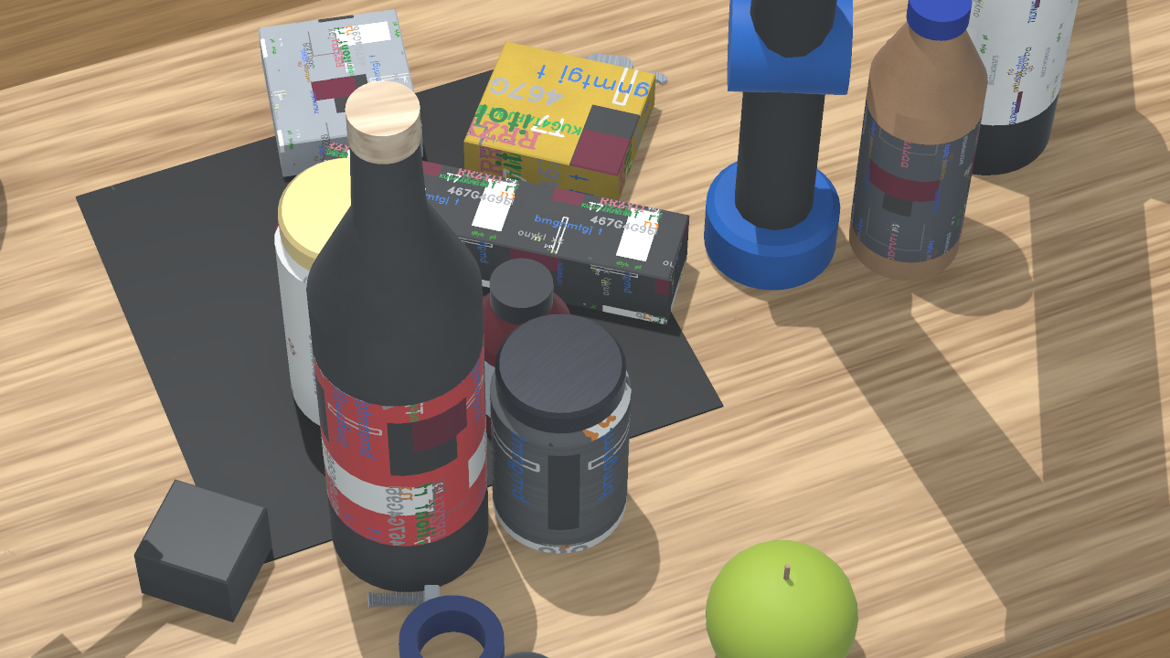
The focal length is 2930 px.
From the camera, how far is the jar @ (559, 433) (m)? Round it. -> about 1.3 m
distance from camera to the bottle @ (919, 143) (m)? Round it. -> about 1.4 m
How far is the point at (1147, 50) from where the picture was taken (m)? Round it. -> about 1.6 m
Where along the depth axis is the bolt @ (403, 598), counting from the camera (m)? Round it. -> about 1.4 m
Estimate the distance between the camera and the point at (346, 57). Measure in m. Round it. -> about 1.6 m
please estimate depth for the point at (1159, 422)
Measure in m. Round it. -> about 1.5 m
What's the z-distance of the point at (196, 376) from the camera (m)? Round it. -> about 1.5 m
